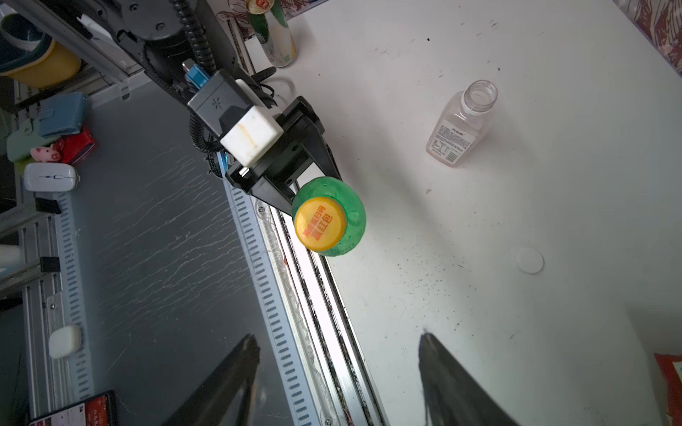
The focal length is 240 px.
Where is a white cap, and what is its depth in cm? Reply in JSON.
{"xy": [529, 260], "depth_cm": 38.9}
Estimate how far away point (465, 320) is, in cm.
38.8
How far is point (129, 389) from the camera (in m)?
0.423
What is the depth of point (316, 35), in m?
0.530
